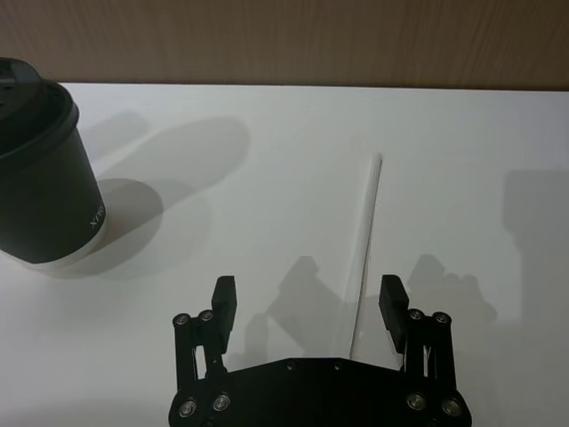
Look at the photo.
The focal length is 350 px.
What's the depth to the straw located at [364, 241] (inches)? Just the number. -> 9.8
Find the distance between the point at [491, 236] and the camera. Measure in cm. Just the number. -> 25.2
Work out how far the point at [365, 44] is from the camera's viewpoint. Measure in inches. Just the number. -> 14.1
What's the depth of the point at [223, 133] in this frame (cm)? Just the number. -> 34.1
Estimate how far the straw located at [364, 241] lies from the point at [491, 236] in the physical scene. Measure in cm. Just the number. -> 9.3
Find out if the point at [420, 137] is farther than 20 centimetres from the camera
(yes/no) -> yes
